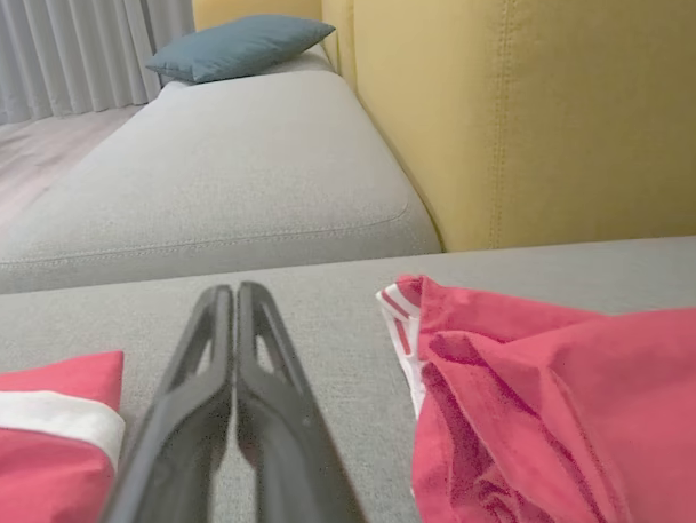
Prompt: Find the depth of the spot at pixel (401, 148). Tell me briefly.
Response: 88.1 cm, roughly.

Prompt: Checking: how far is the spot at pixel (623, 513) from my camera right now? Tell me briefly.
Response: 17.9 cm, roughly.

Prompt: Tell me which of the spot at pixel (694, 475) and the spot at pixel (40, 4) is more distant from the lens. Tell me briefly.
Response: The farther one is the spot at pixel (40, 4).

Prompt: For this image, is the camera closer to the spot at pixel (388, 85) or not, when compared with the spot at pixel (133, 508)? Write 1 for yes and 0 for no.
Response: 0

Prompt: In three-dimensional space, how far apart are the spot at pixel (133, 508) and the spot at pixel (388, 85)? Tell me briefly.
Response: 99.7 cm

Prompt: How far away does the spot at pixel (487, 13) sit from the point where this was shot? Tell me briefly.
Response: I'd estimate 52.1 cm.

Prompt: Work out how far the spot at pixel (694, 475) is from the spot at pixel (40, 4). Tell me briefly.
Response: Just about 408.1 cm.

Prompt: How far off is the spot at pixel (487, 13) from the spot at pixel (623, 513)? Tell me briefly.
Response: roughly 44.9 cm

